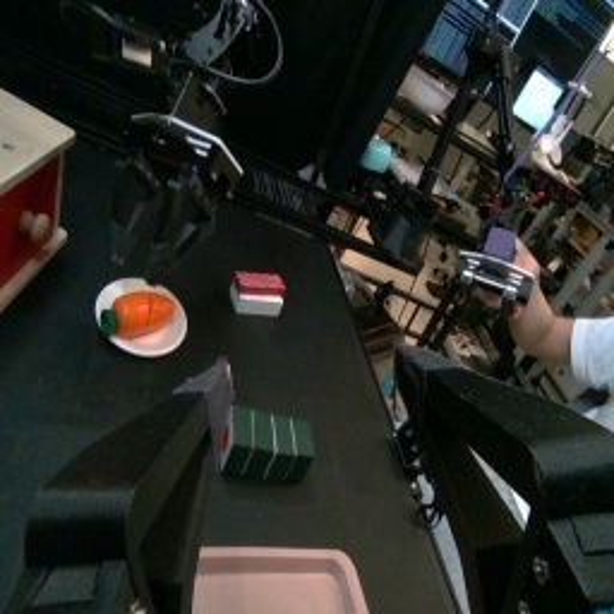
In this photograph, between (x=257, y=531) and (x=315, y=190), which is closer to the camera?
(x=257, y=531)

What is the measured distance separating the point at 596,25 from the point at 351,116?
99.3cm

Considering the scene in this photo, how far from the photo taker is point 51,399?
330mm

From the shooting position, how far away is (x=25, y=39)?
674 millimetres

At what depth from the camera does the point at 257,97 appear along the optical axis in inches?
32.11

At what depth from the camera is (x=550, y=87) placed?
4.292 ft

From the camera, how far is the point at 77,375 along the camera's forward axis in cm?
35.6

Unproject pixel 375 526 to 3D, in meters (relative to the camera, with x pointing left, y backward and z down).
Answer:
(-0.074, -0.413, 0.179)

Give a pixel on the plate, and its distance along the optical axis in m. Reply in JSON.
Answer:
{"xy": [159, 339], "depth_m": 0.422}

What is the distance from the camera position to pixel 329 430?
468mm

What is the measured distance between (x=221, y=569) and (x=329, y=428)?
7.73 inches

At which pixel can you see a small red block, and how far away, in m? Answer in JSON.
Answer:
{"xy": [260, 291], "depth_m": 0.528}

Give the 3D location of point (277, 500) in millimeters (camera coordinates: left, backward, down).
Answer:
(32, -377, 143)

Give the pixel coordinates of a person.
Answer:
(572,339)

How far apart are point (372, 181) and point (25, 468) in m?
0.95

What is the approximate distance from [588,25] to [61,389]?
1.65 m

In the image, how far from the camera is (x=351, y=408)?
51.1 centimetres

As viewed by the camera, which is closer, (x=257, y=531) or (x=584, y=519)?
(x=584, y=519)

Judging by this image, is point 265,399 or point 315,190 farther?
point 315,190

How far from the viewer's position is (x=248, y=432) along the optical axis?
36.1 centimetres
